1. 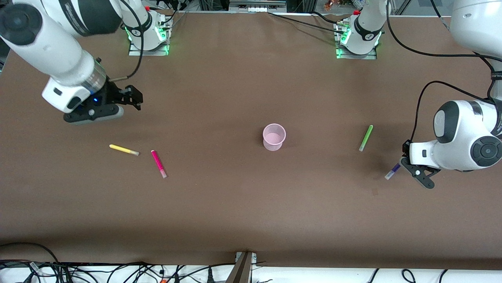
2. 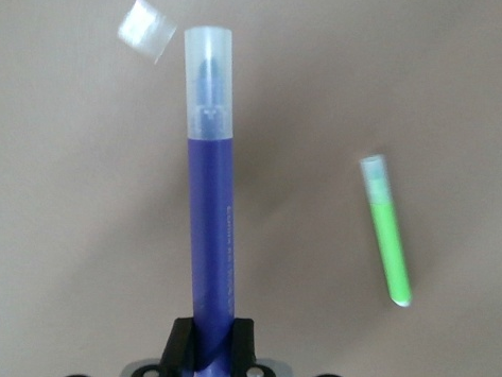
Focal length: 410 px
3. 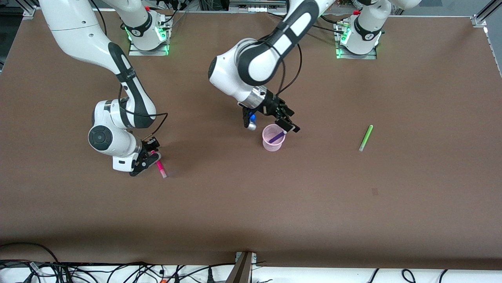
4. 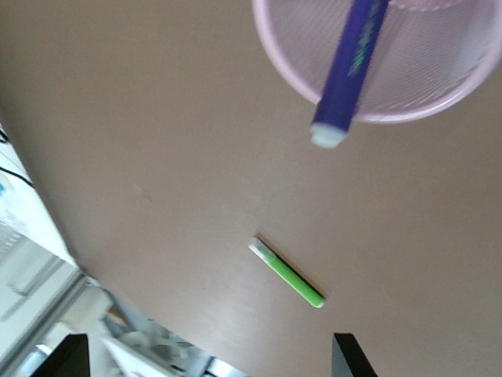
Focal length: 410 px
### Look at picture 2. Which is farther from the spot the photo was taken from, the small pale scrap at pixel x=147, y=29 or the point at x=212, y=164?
small pale scrap at pixel x=147, y=29

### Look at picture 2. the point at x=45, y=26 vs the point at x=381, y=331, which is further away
point at x=381, y=331

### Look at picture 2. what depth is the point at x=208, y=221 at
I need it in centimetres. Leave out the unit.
14.1

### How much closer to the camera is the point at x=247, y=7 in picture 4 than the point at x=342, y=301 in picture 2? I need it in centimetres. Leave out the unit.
6.0

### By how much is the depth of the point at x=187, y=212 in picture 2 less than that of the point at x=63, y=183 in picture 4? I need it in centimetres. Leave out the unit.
39.7

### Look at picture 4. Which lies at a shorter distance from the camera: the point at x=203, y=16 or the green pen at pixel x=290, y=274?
point at x=203, y=16

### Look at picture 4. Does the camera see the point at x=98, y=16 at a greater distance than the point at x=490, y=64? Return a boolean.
True

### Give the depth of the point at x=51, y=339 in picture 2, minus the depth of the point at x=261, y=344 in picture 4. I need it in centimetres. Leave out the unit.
-50.1

